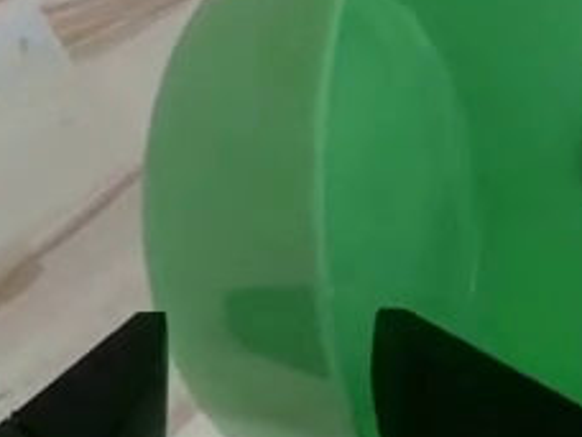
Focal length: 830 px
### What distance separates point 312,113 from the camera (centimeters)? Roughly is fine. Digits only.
9

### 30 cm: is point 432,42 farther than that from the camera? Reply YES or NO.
NO

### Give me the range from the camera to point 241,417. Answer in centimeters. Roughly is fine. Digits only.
12

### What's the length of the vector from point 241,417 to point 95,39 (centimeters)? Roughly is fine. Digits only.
30

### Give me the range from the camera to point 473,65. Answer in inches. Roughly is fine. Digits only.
7

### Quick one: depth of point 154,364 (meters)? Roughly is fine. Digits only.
0.09

